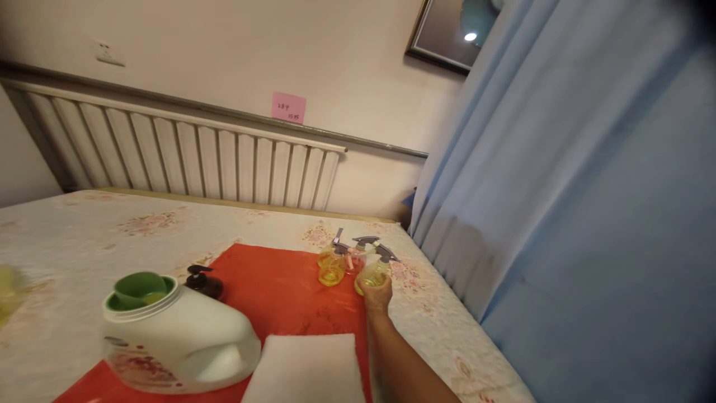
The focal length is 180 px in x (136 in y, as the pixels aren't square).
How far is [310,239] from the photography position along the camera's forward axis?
31.11 inches

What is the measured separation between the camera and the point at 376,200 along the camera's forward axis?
3.967 feet

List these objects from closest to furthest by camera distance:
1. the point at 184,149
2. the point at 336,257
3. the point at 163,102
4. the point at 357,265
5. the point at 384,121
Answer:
1. the point at 336,257
2. the point at 357,265
3. the point at 163,102
4. the point at 184,149
5. the point at 384,121

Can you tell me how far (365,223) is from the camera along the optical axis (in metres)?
1.06

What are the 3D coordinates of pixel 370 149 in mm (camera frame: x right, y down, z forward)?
(72, -371, 961)

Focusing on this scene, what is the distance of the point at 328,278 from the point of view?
571 millimetres

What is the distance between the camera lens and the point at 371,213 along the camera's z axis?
127.3 cm

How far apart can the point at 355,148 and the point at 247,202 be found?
2.474 ft

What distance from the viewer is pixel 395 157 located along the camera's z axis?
3.341 feet

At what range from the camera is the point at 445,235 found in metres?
0.76

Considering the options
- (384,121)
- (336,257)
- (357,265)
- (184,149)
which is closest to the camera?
(336,257)

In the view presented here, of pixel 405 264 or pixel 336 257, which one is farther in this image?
pixel 405 264

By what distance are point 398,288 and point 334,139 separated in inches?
35.03

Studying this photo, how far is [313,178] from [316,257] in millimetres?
584

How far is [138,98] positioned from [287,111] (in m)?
0.56

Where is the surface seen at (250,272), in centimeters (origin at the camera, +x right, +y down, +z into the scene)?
(-32.6, 28.7, 54.9)

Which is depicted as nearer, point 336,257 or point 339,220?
point 336,257

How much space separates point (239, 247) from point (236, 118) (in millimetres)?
723

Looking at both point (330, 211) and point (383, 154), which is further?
point (330, 211)

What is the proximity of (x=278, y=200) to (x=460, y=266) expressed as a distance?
1006mm

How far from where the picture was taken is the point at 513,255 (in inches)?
18.49

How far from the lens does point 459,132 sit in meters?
0.71

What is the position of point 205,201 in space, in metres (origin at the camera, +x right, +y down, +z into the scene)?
(-0.806, -0.003, 0.958)
